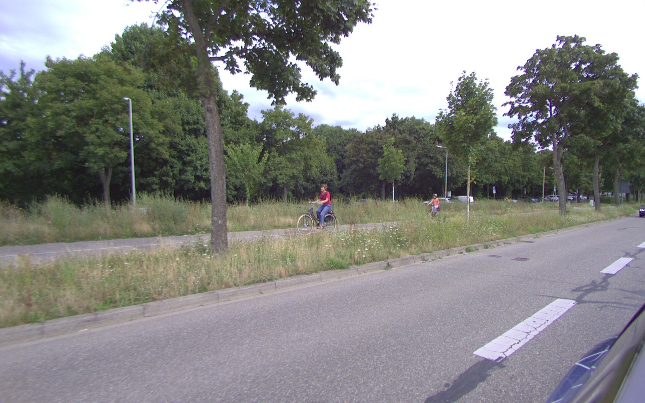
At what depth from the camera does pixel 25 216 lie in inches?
412

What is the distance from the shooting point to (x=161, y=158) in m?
24.7

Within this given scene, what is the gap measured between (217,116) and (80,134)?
20219mm

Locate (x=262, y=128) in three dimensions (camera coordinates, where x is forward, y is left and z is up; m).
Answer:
(32.58, 5.47, 6.51)

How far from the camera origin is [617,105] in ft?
74.3

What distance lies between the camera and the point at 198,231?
713 centimetres

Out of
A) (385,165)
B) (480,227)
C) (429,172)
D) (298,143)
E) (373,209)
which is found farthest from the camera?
(429,172)

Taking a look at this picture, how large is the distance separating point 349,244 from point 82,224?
26.1ft

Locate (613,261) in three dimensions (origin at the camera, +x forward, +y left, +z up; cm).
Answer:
(821, -727, -150)

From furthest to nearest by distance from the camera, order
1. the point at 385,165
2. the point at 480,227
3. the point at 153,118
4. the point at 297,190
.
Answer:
the point at 297,190 > the point at 385,165 > the point at 153,118 > the point at 480,227

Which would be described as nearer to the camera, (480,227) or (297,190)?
(480,227)

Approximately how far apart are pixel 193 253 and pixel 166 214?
18.8 ft

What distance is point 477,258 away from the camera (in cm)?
848

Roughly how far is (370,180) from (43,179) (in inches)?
1448

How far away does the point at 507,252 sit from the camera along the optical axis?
995 cm

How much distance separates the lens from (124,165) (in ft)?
80.0

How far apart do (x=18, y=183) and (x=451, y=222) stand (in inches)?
1131

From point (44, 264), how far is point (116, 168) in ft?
70.1

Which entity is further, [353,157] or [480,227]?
[353,157]

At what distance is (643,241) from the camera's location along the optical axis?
38.8 ft

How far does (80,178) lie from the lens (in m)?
27.7

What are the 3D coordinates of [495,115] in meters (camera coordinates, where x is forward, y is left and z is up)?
(12.13, -6.45, 2.89)

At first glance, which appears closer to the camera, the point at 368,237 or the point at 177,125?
the point at 368,237
